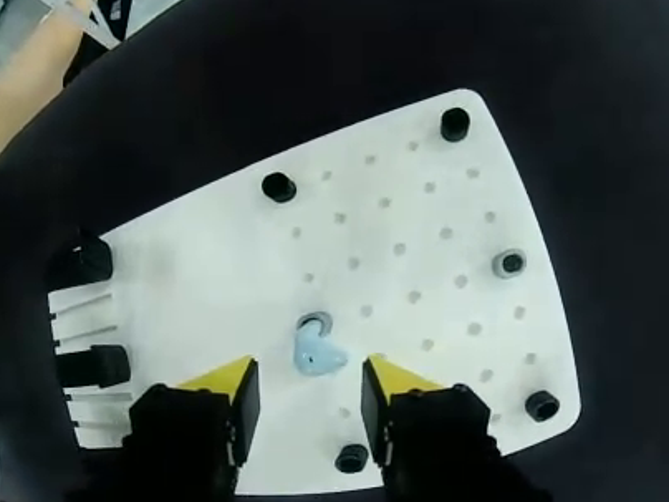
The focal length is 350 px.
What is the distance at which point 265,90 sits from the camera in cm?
17.3

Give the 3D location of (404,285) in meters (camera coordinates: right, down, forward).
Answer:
(0.028, 0.014, 0.139)

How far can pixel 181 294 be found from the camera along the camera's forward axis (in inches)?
6.41

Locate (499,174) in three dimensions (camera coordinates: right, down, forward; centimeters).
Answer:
(7.1, -3.2, 13.6)

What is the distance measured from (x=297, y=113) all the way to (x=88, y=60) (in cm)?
159.0

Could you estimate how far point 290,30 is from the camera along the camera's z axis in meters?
0.177

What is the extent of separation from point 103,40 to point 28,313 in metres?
1.362

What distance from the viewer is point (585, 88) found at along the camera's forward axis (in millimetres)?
132

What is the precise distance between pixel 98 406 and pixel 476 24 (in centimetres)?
32.0

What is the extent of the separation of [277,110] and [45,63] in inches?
110.91

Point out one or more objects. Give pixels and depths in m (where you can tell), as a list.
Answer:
- small pale blue earbud (312, 343)
- white perforated board (449, 265): 0.136 m

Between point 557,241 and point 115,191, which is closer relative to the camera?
point 557,241

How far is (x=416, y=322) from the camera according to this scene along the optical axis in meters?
0.136

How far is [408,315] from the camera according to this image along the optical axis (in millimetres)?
137

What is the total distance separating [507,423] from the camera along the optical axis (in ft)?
0.398

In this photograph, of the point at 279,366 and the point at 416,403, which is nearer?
the point at 416,403

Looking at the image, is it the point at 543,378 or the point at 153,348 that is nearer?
the point at 543,378

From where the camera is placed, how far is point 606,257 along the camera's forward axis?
0.123m
